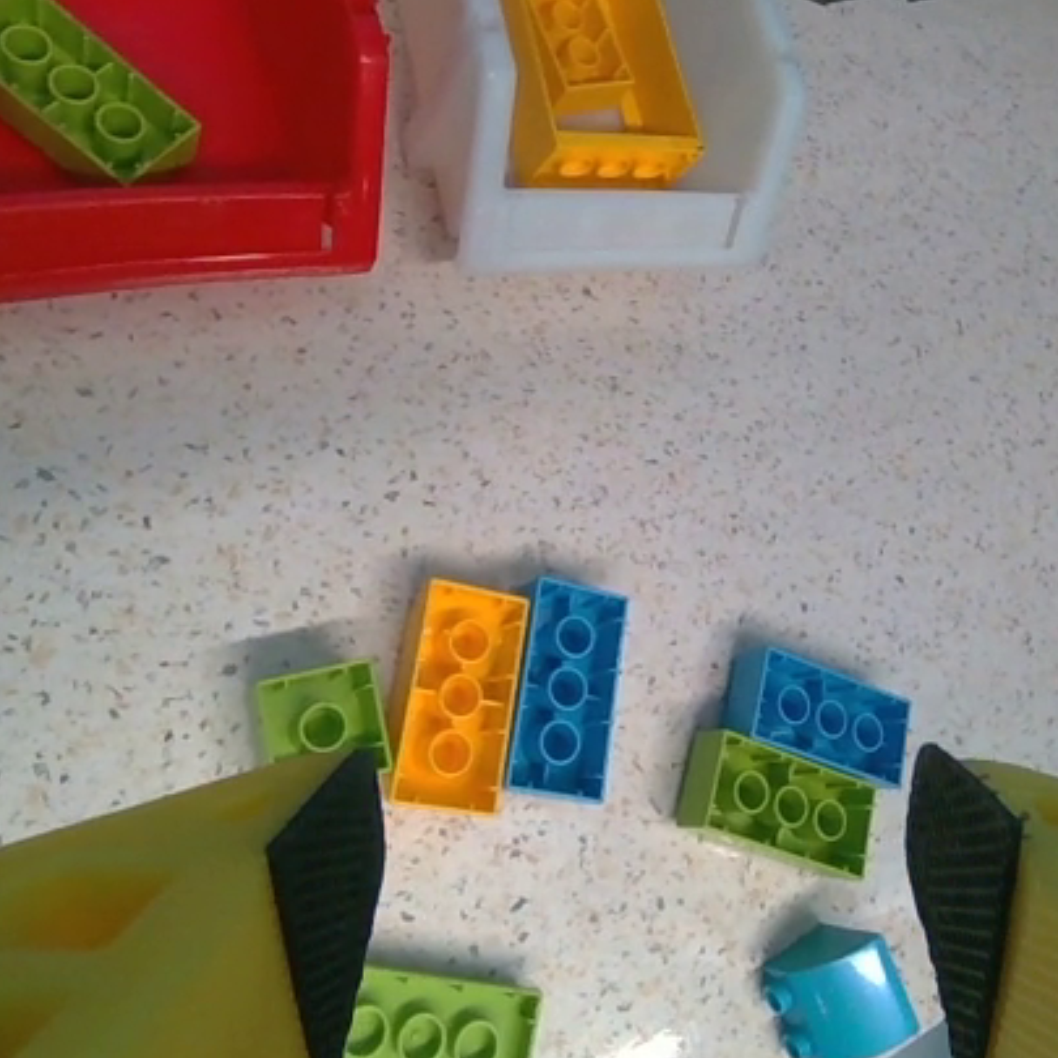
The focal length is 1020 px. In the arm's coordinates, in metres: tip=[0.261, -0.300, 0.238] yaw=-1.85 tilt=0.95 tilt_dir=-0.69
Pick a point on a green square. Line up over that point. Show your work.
Green square: pixel (317, 711)
Spot straight below the gripper: (251, 819)
Gap right in the image ~ 0.012 m
Gap up in the image ~ 0.028 m
Image right, in the arm's axes = (cos(yaw), sin(yaw)) = (cos(-1.85), sin(-1.85)) = (-0.276, -0.961)
Image up, in the arm's axes = (-sin(yaw), cos(yaw)) = (0.961, -0.276)
Move = gap right * image right + gap up * image up = 0.012 * (-0.276, -0.961) + 0.028 * (0.961, -0.276) = (0.024, -0.019) m
Target = tip + move = (0.261, -0.300) + (0.024, -0.019) = (0.285, -0.319) m
Length of the move = sqrt(0.024**2 + (-0.019)**2) = 0.031 m
Lined up before moving (within 0.02 m)? 0.031 >= 0.02, so no
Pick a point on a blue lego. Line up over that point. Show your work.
Blue lego: pixel (800, 706)
Spot straight below the gripper: (251, 819)
Gap right in the image ~ 0.171 m
Gap up in the image ~ 0.039 m
Image right, in the arm's axes = (cos(yaw), sin(yaw)) = (cos(-1.85), sin(-1.85)) = (-0.276, -0.961)
Image up, in the arm's axes = (-sin(yaw), cos(yaw)) = (0.961, -0.276)
Move = gap right * image right + gap up * image up = 0.171 * (-0.276, -0.961) + 0.039 * (0.961, -0.276) = (-0.010, -0.175) m
Target = tip + move = (0.261, -0.300) + (-0.010, -0.175) = (0.251, -0.475) m
Length of the move = sqrt((-0.010)**2 + (-0.175)**2) = 0.175 m
Lined up before moving (within 0.02 m)? 0.175 >= 0.02, so no
